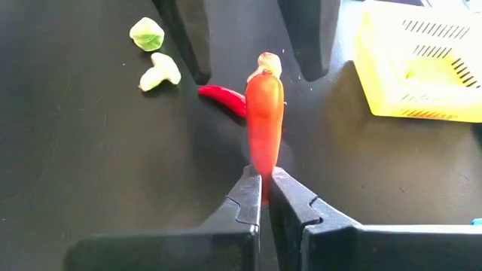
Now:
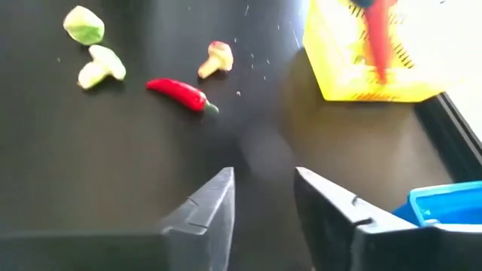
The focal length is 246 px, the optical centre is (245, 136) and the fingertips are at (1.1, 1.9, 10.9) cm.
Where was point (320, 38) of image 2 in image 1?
[371, 51]
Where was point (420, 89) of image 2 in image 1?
[479, 109]
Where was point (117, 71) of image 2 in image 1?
[174, 77]
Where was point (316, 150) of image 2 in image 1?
[360, 165]
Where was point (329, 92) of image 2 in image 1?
[377, 107]
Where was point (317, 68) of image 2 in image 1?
[366, 82]
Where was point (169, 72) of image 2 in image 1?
[220, 80]
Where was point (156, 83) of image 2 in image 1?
[207, 90]
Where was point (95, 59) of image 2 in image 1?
[156, 65]
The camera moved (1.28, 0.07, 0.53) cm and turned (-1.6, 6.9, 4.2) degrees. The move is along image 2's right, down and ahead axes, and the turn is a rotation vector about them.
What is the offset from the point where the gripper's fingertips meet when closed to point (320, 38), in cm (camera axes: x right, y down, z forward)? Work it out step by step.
Same point in image 1: (371, 51)
Lens distortion: small, but there's too little parallax to triangulate reliably
Depth by eye: about 24.3 cm
Right of the camera = (x - centre x) * depth / focal length = (320 - 245) * 24.3 / 246 = 7.4 cm
Down from the camera = (y - centre y) * depth / focal length = (38 - 136) * 24.3 / 246 = -9.7 cm
From the fingertips = (right, down, depth) - fingertips = (7.4, -9.7, 24.3) - (1.1, 1.9, 10.9) = (6.3, -11.6, 13.4) cm
Between the fingers? no
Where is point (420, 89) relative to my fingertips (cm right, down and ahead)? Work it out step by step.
Same point in image 1: (479, 109)
Lens distortion: small
With the camera's turn undone = (479, 109) rotated by (1.6, -6.9, -4.2) degrees = (426, 90)
Parallax in x = 426 - 420 = 6 px, too small to triangulate
Depth by eye: about 24.5 cm
Right of the camera: about 17.6 cm
Down from the camera: about -4.7 cm
From the fingertips = (right, down, depth) - fingertips = (17.6, -4.7, 24.5) - (1.1, 1.9, 10.9) = (16.5, -6.6, 13.6) cm
Between the fingers? no
